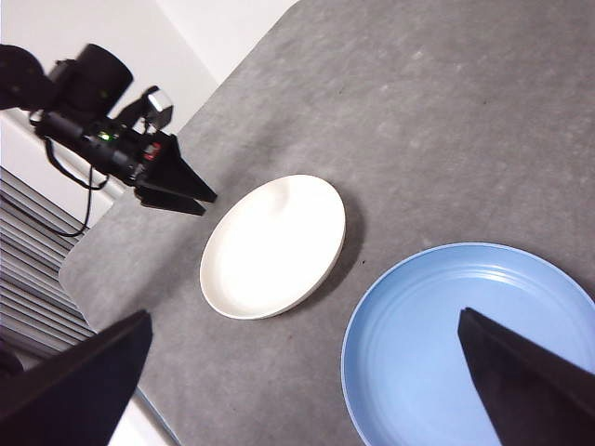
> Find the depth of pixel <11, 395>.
7.7 centimetres
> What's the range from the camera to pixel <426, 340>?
36.1 centimetres
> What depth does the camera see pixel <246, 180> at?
63.4 centimetres
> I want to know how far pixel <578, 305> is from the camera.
31.0 centimetres
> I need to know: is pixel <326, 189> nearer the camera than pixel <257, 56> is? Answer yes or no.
yes
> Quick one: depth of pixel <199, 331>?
50.4 centimetres
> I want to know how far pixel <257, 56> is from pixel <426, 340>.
70.9 centimetres
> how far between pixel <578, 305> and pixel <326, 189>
27.5 centimetres
